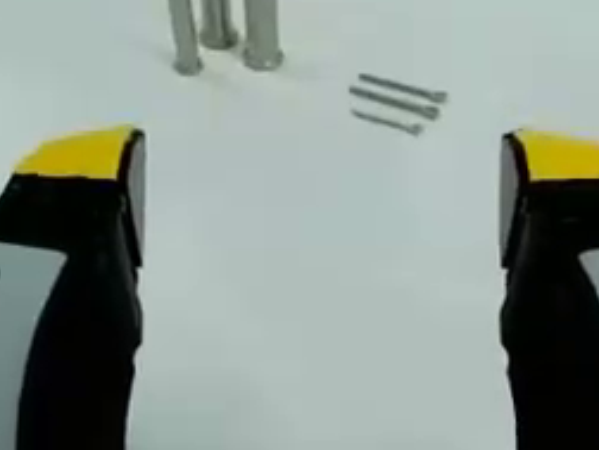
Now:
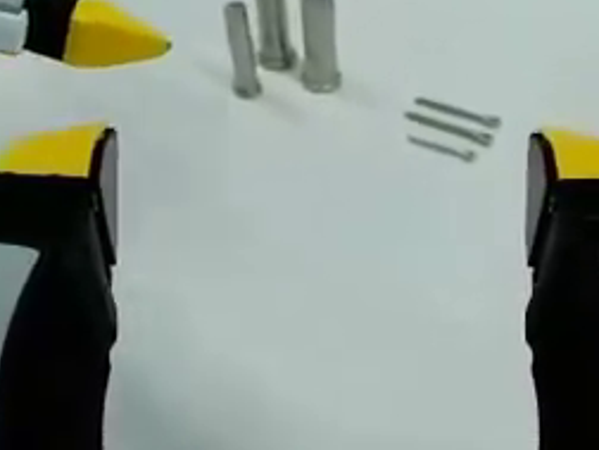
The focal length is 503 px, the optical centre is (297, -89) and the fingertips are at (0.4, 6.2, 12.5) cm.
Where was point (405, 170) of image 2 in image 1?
[350, 144]
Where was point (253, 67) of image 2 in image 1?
[194, 46]
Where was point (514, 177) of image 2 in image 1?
[471, 159]
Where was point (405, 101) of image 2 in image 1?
[348, 77]
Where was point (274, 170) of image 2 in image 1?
[216, 143]
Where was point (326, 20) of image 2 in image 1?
out of view
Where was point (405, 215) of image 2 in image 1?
[351, 187]
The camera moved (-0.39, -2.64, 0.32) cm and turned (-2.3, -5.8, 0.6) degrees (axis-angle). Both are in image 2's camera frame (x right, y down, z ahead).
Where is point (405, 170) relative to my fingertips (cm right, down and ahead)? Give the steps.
Same point in image 1: (350, 144)
Lens distortion: too large to triangulate
Depth: about 23.0 cm
Right of the camera: about 5.5 cm
Down from the camera: about 13.3 cm
Offset = (right, down, depth) - fingertips = (5.5, 13.3, 23.0) - (0.4, 6.2, 12.5) = (5.1, 7.1, 10.5) cm
Is that point where the fingertips would close? no
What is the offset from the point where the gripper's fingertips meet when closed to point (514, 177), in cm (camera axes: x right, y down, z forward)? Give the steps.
Same point in image 1: (471, 159)
Lens distortion: too large to triangulate
Depth: about 21.3 cm
Right of the camera: about 11.0 cm
Down from the camera: about 13.5 cm
Offset = (right, down, depth) - fingertips = (11.0, 13.5, 21.3) - (0.4, 6.2, 12.5) = (10.6, 7.3, 8.8) cm
Is that point where the fingertips would close? no
